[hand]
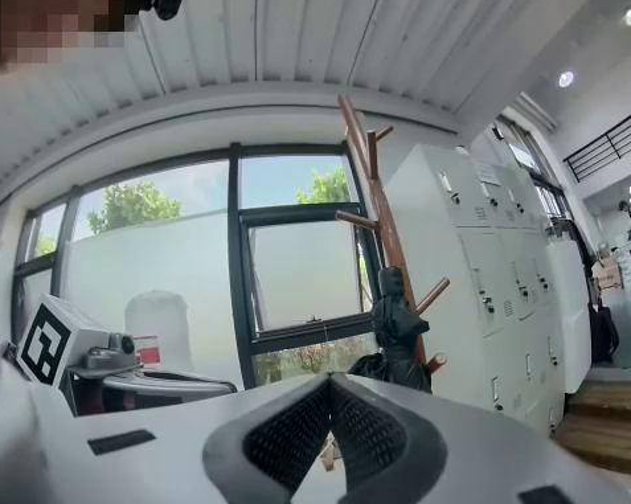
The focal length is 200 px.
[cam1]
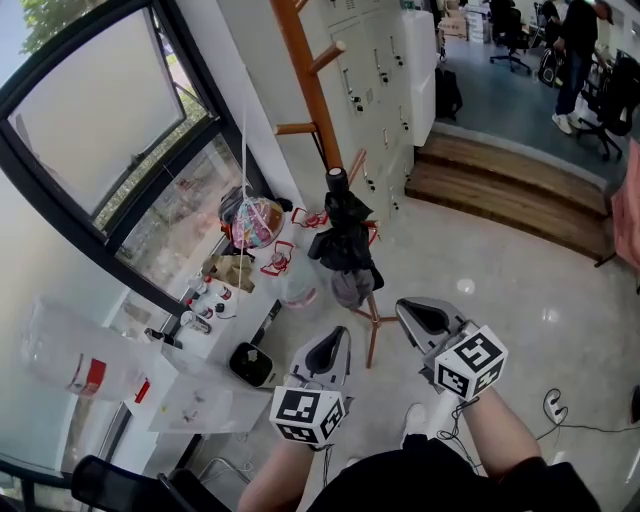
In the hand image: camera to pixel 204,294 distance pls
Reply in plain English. Pixel 204,294 has a depth from the camera of 114.0 centimetres.
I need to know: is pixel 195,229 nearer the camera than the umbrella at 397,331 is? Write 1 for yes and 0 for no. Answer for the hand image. 0
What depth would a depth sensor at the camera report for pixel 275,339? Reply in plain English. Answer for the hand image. Seen from the camera, pixel 275,339 lies at a depth of 109.3 centimetres.
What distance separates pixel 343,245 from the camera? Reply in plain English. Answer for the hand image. The depth of pixel 343,245 is 148.8 centimetres.
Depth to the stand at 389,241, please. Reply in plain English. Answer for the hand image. The distance from the camera to the stand at 389,241 is 35.4 centimetres.
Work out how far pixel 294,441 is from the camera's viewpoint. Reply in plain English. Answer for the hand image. The distance between the lens and pixel 294,441 is 6.3 centimetres.
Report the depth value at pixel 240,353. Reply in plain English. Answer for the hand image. The camera sees pixel 240,353 at a depth of 100.9 centimetres.
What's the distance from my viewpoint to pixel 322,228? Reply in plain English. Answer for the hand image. In camera coordinates, pixel 322,228 has a depth of 145.8 centimetres.
